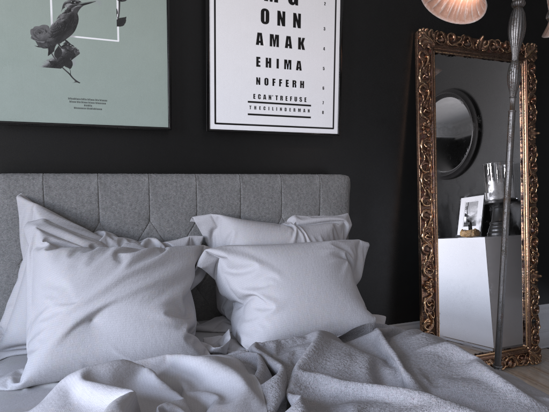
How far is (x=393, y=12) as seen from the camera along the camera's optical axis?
287 centimetres

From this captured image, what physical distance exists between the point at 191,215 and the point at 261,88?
31.3 inches

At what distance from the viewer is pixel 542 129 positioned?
3414 mm

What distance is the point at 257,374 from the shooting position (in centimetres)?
141

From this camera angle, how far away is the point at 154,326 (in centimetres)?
172

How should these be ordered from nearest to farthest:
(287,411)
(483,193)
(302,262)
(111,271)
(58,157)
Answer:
(287,411), (111,271), (302,262), (58,157), (483,193)

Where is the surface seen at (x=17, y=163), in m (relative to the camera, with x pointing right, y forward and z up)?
(-1.20, 2.22, 0.24)

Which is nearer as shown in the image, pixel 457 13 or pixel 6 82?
pixel 6 82

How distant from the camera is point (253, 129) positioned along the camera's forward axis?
8.43 ft

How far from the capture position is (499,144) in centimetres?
317

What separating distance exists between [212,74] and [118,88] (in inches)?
18.7

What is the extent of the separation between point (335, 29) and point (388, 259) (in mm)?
1433

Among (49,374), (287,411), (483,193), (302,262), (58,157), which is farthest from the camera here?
(483,193)

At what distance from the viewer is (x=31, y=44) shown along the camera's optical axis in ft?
7.04

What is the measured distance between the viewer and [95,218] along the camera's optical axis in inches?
86.7

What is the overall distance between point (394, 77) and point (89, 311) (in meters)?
2.21

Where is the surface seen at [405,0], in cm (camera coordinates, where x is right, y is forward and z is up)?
(80, 290, 131)

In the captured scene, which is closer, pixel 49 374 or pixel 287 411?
pixel 287 411

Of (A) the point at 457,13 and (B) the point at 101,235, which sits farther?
(A) the point at 457,13

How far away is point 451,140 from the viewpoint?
3021 millimetres

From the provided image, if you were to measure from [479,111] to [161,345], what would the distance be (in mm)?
2507

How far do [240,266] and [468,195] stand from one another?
178 cm

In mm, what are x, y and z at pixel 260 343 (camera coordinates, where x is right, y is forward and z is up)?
(-51, 1715, -460)
